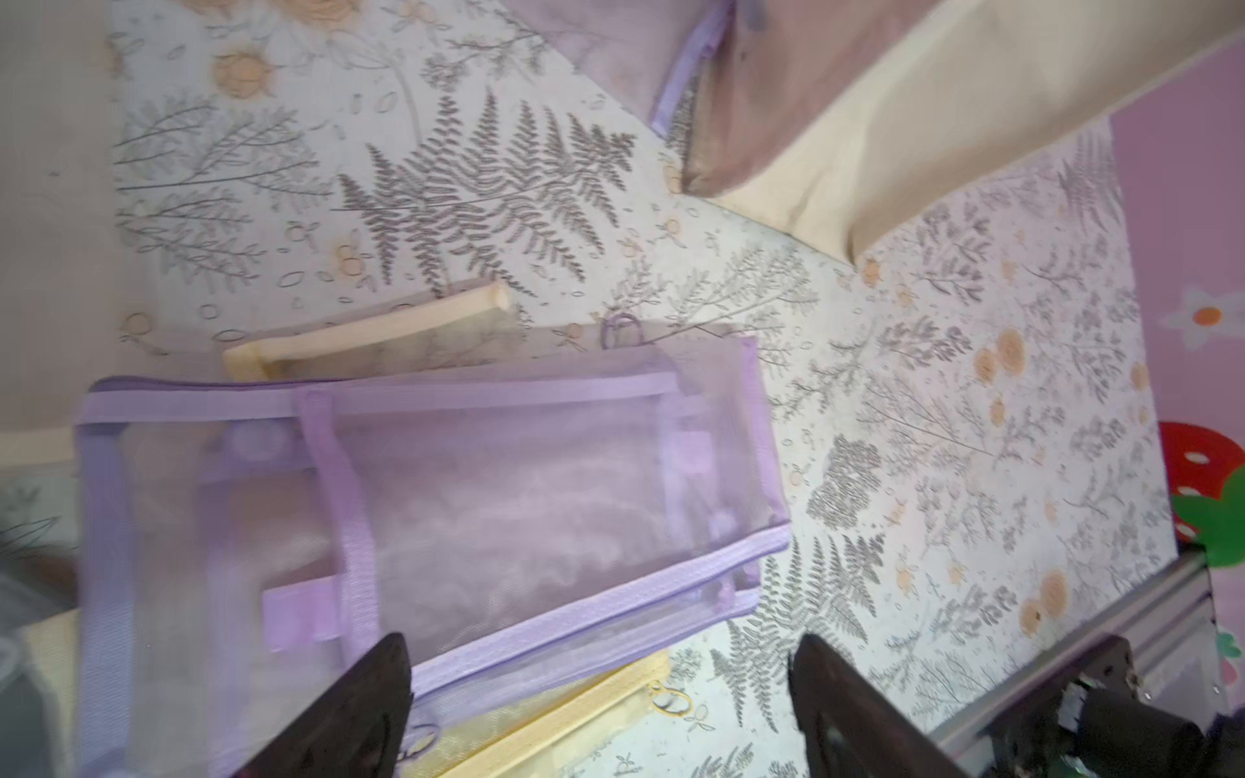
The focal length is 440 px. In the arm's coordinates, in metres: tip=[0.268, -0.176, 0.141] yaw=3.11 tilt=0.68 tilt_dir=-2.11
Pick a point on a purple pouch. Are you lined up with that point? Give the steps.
Purple pouch: at (538, 514)
Where the gripper would land if it went straight down: (520, 550)
Gap right in the image ≈ 0.009 m
Gap up in the image ≈ 0.013 m
Image right, in the arm's axes = (cos(yaw), sin(yaw)) = (cos(3.11), sin(3.11)) = (-1.000, 0.032)
Image up, in the arm's axes = (-sin(yaw), cos(yaw)) = (-0.032, -1.000)
Move = gap right × image right + gap up × image up = 0.009 × (-1.000, 0.032) + 0.013 × (-0.032, -1.000) = (-0.009, -0.013) m
Goal = tip + move = (0.268, -0.176) + (-0.009, -0.013) = (0.259, -0.189) m
Distance to move = √((-0.009)² + (-0.013)²) = 0.016 m
Lined up (within 0.02 m)? 0.016 < 0.02, so yes
